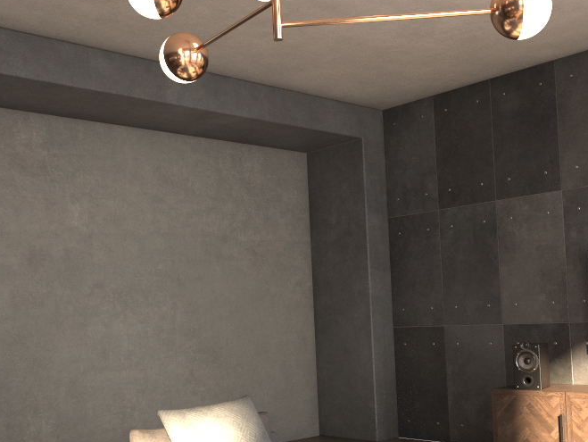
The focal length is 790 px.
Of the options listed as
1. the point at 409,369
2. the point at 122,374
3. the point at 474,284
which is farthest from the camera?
the point at 409,369

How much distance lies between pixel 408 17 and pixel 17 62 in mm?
3301

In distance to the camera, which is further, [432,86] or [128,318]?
[432,86]

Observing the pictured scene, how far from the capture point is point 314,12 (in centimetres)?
507

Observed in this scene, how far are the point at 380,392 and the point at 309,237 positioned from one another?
166 cm

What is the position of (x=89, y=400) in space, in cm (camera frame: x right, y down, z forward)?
(-156, 137, 592)

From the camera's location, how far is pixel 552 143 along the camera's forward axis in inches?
244

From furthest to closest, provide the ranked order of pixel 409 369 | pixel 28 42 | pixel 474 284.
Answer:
pixel 409 369 → pixel 474 284 → pixel 28 42

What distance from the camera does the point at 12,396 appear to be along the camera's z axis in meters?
5.52

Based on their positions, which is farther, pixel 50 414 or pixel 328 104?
pixel 328 104

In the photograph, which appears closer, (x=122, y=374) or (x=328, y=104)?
(x=122, y=374)

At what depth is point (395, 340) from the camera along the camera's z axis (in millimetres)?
7234

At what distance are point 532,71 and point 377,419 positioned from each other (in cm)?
322

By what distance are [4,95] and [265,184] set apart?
2.64 meters

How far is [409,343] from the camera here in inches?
280

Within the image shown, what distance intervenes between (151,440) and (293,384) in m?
4.01

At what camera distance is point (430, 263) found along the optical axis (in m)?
6.99

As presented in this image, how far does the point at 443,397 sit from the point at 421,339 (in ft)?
1.81

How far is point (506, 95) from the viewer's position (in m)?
6.53

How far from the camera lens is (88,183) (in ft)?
20.2

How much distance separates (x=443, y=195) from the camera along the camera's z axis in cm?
693

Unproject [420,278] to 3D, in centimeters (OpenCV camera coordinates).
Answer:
(114, 51, 706)

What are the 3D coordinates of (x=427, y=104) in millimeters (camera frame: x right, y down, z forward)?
(1189, -1024, 7118)
